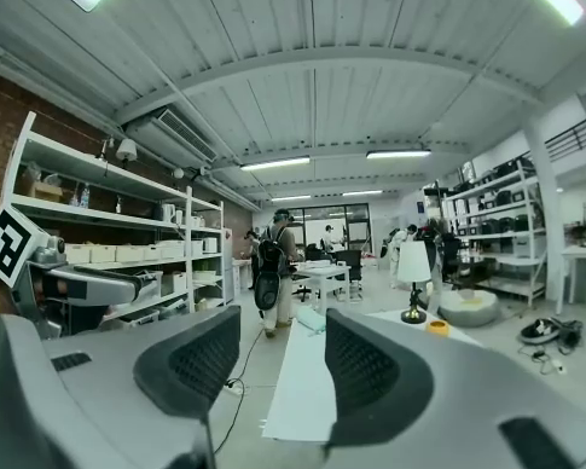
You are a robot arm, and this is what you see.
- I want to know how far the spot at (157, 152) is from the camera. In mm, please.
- approximately 2189 mm
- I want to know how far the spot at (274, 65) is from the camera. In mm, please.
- approximately 1228 mm
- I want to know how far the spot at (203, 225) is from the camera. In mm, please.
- approximately 2780 mm
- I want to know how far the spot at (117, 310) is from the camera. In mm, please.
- approximately 1188 mm
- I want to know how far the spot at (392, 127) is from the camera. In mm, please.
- approximately 2507 mm
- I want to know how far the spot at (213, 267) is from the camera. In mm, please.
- approximately 3198 mm
